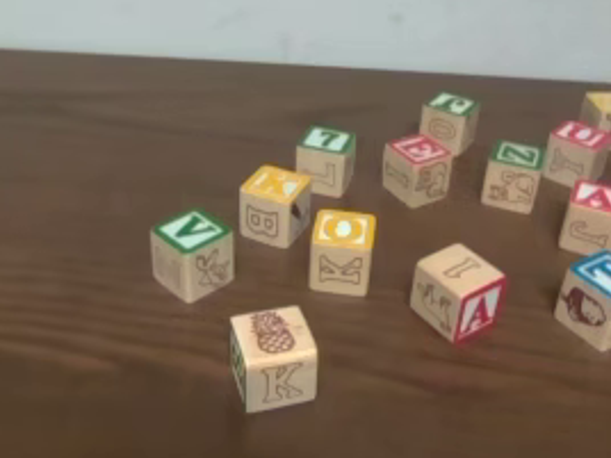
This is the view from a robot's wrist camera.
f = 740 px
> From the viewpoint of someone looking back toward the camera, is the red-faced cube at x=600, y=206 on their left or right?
Left.
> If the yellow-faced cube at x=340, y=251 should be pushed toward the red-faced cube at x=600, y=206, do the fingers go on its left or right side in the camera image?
Left.
